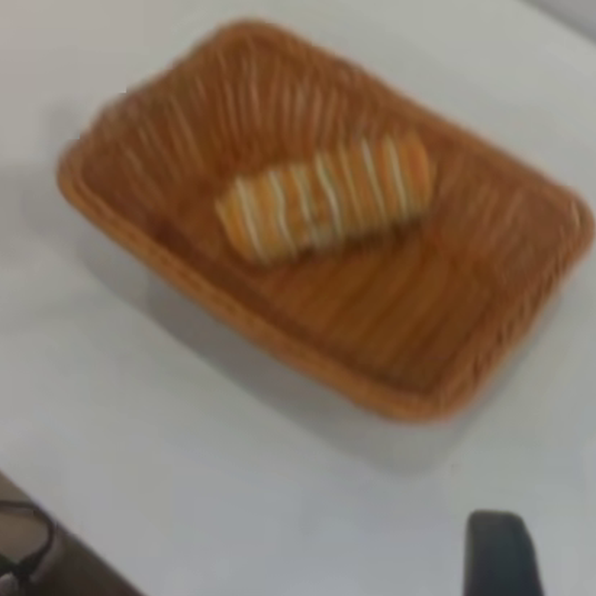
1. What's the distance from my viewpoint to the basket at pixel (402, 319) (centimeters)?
Around 58.9 cm.
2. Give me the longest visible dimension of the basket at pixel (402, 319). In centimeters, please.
Maybe 29.1 cm.
